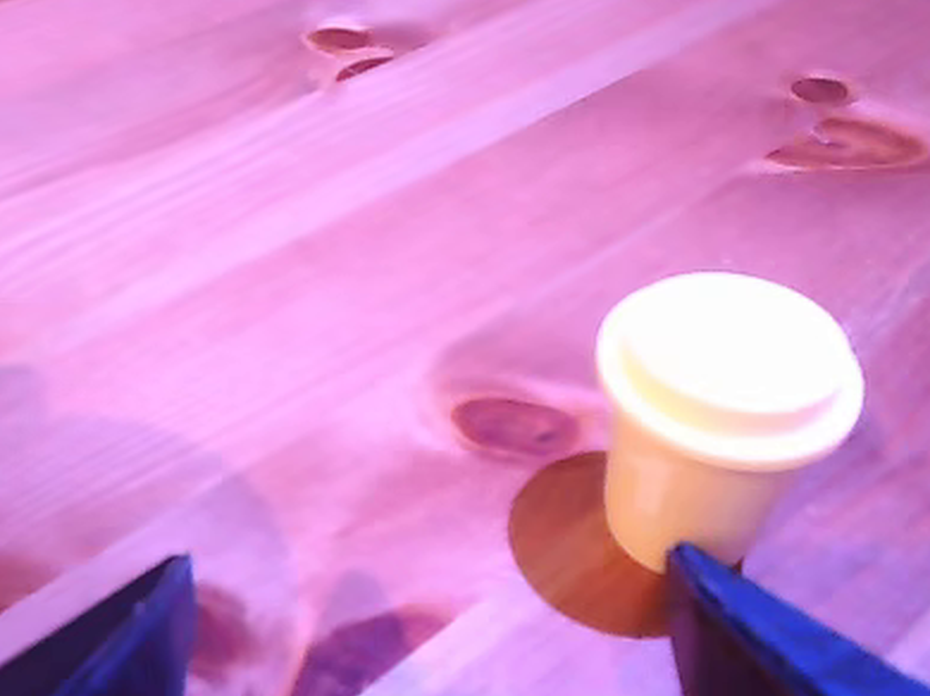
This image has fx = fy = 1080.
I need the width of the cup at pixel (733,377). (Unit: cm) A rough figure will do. 3 centimeters
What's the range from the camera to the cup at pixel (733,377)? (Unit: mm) 149 millimeters
